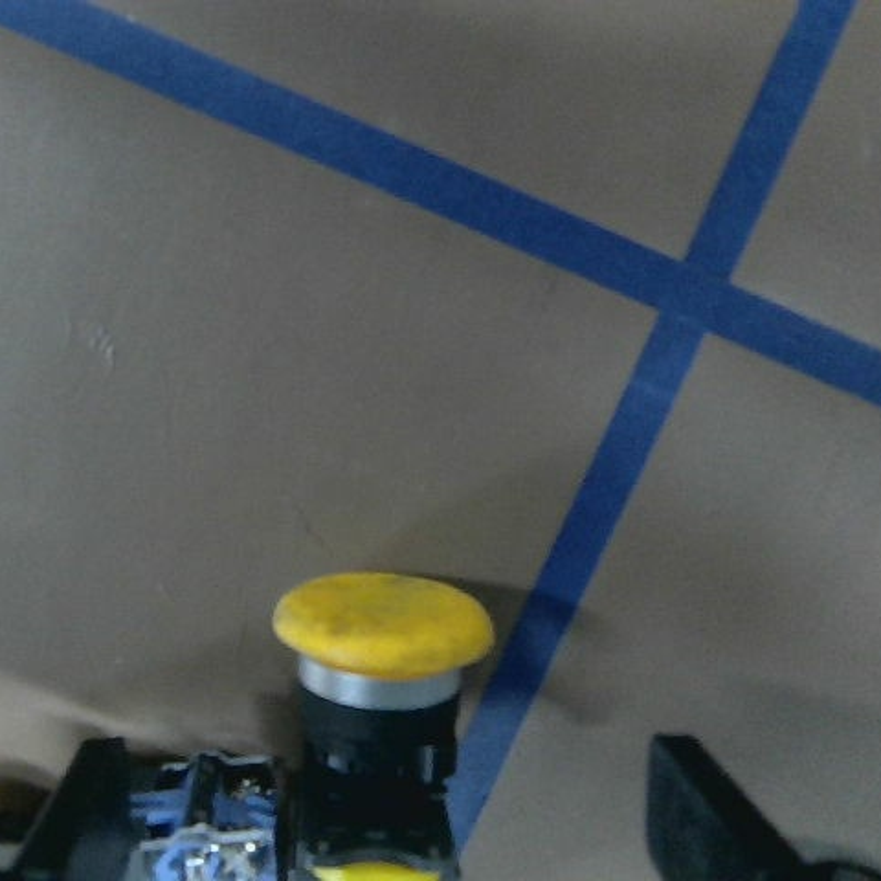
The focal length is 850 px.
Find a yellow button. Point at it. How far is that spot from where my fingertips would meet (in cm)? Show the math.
Where the fingertips would meet: at (391, 748), depth ~ 16.0 cm
Yellow button: at (380, 624), depth ~ 13.9 cm
Forward = object depth - fingertip depth = 13.9 - 16.0 = -2.1 cm
Right of the fingertips ~ -0.3 cm
Down from the fingertips ~ -2.8 cm
Total distance = sqrt(forward**2 + right**2 + down**2) = sqrt((-2.1)**2 + (-0.3)**2 + (-2.8)**2) = 3.5 cm
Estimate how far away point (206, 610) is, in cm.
17.0
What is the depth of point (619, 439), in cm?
16.6
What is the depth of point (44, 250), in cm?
16.1
